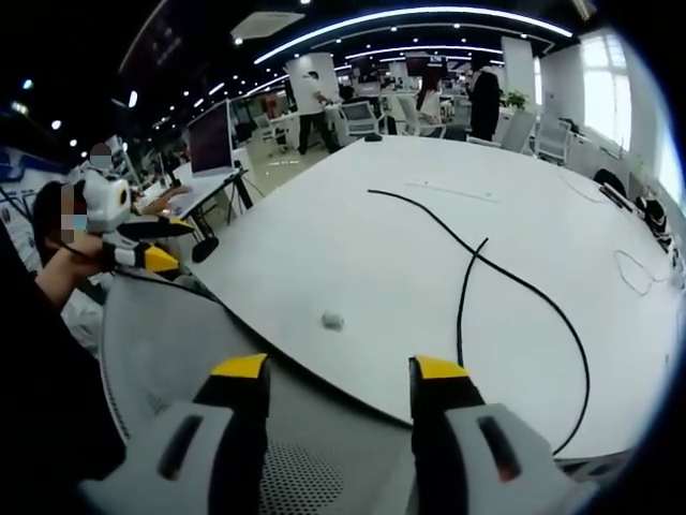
1. What's the camera's distance to the spot at pixel column 466, row 309? Report lengths in centimetres. A rough figure will do. Tell me briefly.
31 cm.
2. How far into the scene is the spot at pixel column 392, row 420, counting from the camera? Report lengths in centimetres. A rough figure will do. Answer in a sentence.
I'd say 22 cm.
3. The spot at pixel column 223, row 269 vs the spot at pixel column 262, row 295, which is nearer the lens? Answer in a sentence.
The spot at pixel column 262, row 295 is closest.
